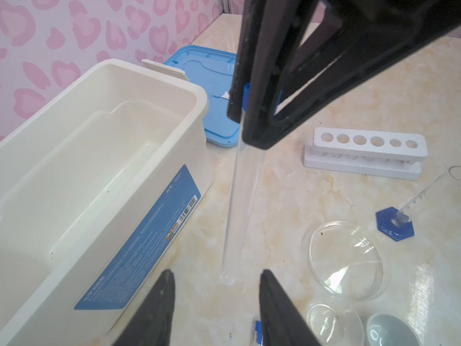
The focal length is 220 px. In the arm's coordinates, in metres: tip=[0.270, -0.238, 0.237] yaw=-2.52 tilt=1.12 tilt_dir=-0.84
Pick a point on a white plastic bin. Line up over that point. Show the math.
White plastic bin: pixel (20, 234)
Spot straight below the gripper: (251, 314)
Gap right in the picture ~ -0.341 m
Gap up in the picture ~ 0.099 m
Picture right, in the arm's axes = (cos(yaw), sin(yaw)) = (cos(-2.52), sin(-2.52)) = (-0.813, -0.582)
Picture up, in the arm's axes = (-sin(yaw), cos(yaw)) = (0.582, -0.813)
Move = gap right * picture right + gap up * picture up = -0.341 * (-0.813, -0.582) + 0.099 * (0.582, -0.813) = (0.335, 0.118) m
Goal = tip + move = (0.270, -0.238) + (0.335, 0.118) = (0.605, -0.120) m
Length of the move = sqrt(0.335**2 + 0.118**2) = 0.355 m
Lined up to begin with (within 0.02 m)? 0.355 >= 0.02, so no
